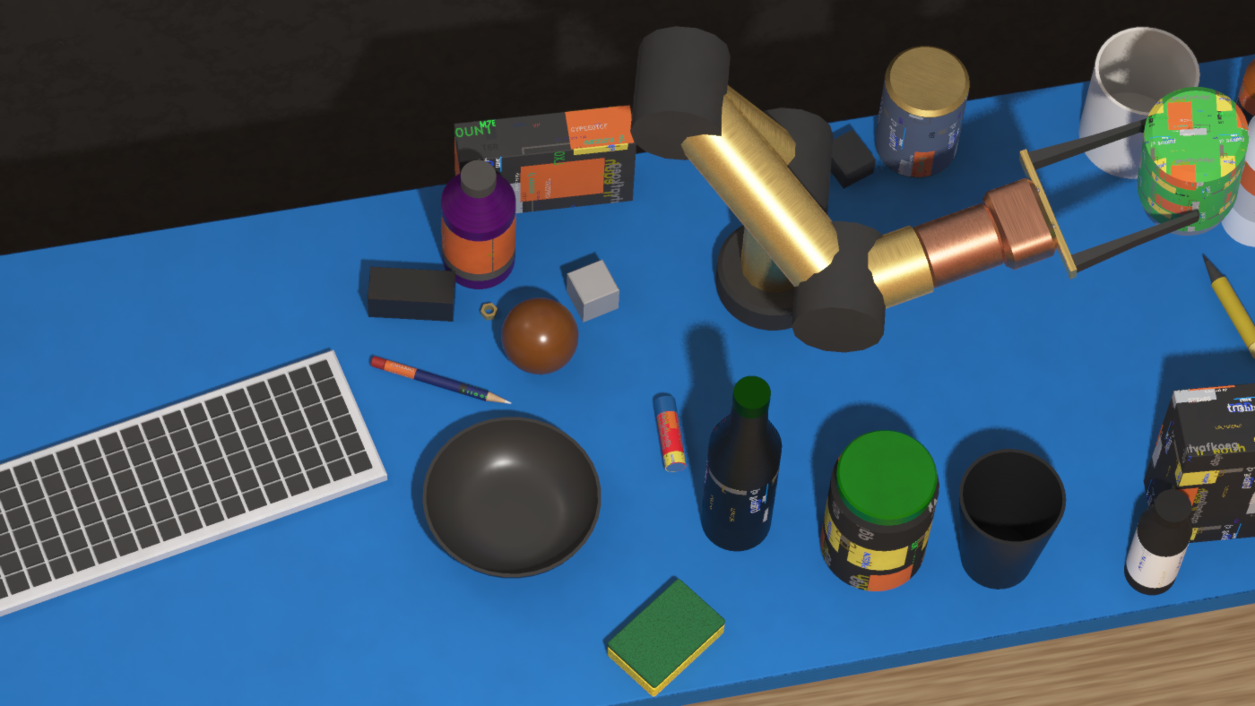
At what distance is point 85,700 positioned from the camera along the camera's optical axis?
3155mm

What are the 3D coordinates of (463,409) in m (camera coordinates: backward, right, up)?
(-3.295, -0.141, -0.049)

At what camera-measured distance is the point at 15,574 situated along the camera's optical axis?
125.53 inches

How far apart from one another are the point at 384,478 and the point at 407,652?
0.525ft

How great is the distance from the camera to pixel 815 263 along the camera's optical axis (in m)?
3.092

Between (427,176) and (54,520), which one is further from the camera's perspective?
(427,176)

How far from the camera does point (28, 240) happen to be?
397.5 cm

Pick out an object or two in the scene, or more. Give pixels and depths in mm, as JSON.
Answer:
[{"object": "cup", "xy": [1007, 515], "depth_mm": 3240}, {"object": "can", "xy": [921, 111], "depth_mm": 3325}]

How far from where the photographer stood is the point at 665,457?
326.3 cm

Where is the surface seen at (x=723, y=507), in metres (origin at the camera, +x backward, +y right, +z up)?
(-3.173, 0.080, -0.128)

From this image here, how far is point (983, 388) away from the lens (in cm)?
332.0

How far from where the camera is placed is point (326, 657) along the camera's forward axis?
125.20 inches

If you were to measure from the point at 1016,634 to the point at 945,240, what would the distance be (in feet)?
1.159

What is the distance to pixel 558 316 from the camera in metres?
3.269

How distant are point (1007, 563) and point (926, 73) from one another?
45.7cm

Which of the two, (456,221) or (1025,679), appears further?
(1025,679)

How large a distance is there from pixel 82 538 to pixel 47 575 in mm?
43
